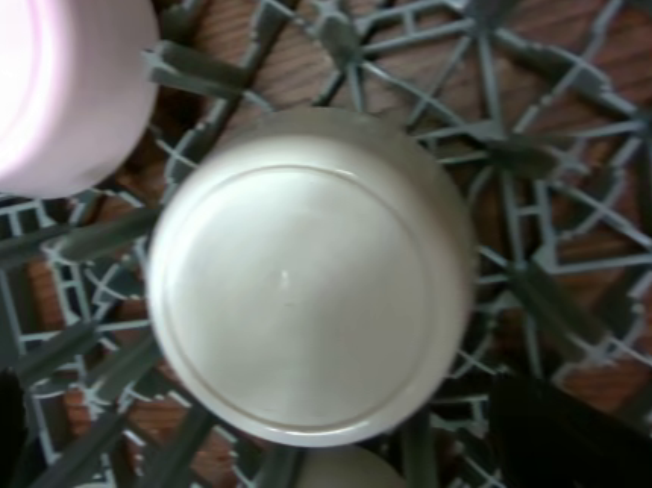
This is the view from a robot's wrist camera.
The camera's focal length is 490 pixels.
(1) Give the sideways, vertical and forward/back distances from the fingertips to the white bowl at <313, 258>. Round it.
Solution: I'd say 1 in right, 0 in up and 2 in forward.
